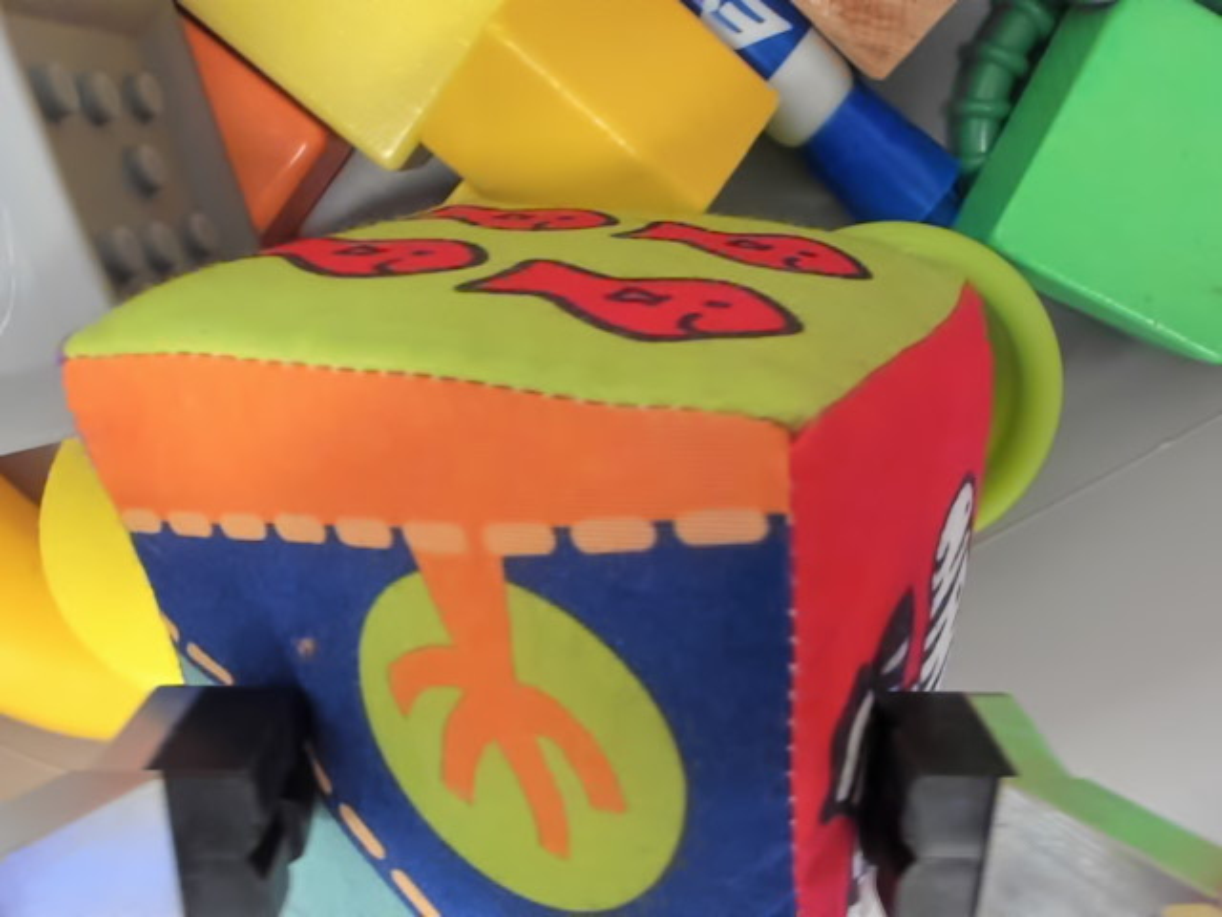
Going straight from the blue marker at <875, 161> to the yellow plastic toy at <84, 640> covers one hundred forty-eight millimetres.
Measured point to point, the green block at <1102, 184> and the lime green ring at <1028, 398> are thirty-four millimetres apart.
